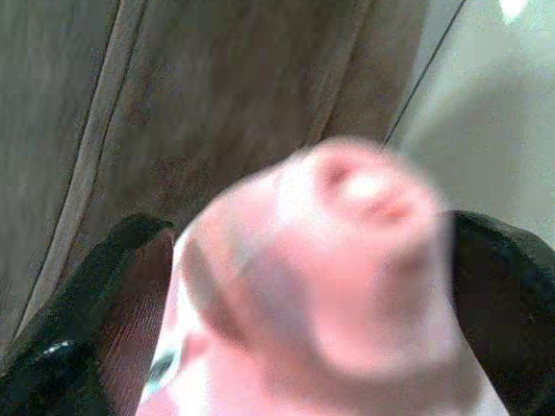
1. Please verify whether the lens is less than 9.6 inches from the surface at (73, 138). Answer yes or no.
Yes
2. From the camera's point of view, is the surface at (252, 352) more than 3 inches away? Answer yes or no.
Yes
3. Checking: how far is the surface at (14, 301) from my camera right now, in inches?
6.3
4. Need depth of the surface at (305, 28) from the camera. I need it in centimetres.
19.1
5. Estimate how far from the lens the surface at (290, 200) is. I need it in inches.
3.8
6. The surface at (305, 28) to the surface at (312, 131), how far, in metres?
0.064
